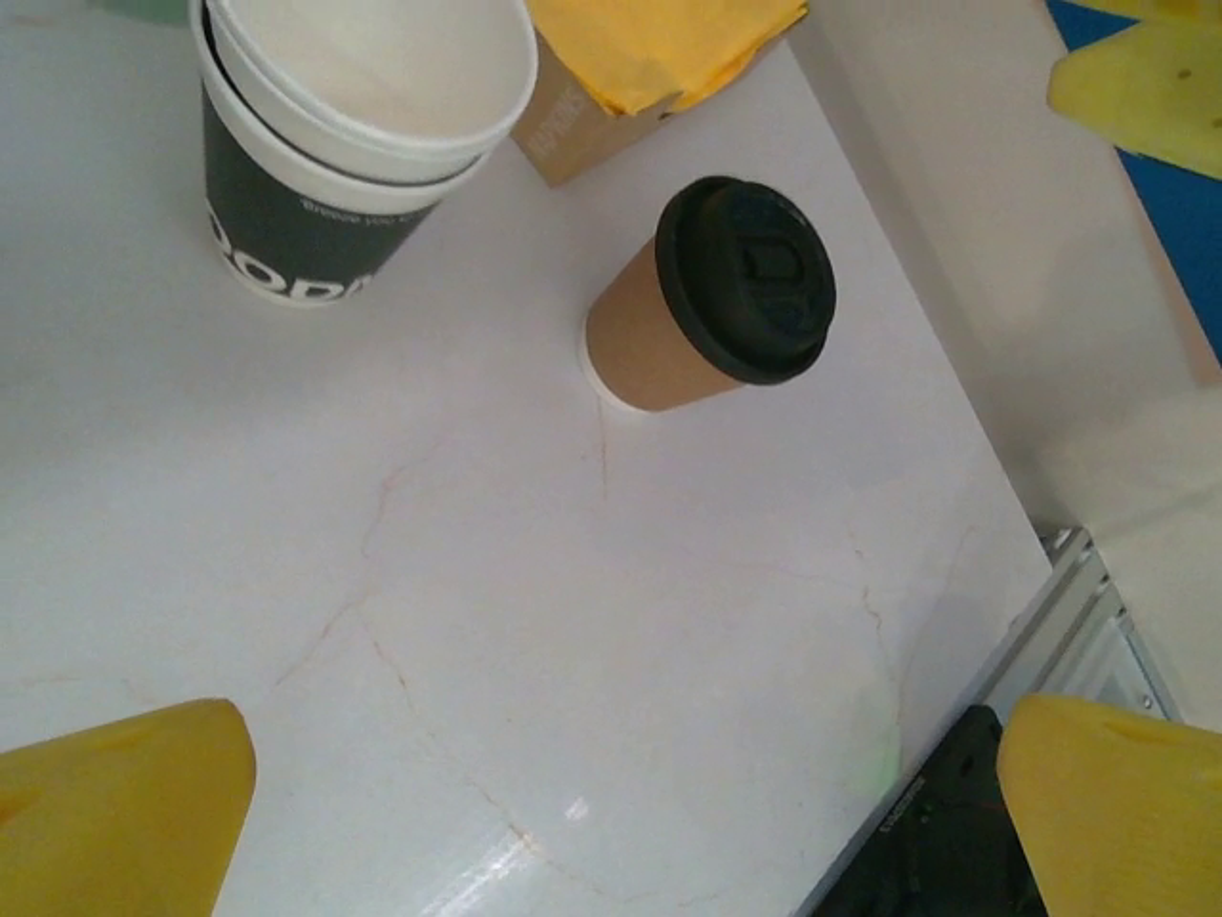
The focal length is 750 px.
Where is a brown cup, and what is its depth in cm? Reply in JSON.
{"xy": [722, 304], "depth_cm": 28.0}
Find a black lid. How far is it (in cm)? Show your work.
Pixel: (745, 268)
Endpoints: (699, 182), (795, 375)
Size in pixels = sqrt((795 - 699)^2 + (375 - 182)^2) = 216 px
Actual size ≈ 8.6 cm
Depth = focal length * actual size / size in pixels = 750 * 8.6 / 216 = 29.9 cm
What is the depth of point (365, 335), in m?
0.310
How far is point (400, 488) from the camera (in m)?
0.302
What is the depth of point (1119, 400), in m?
0.534
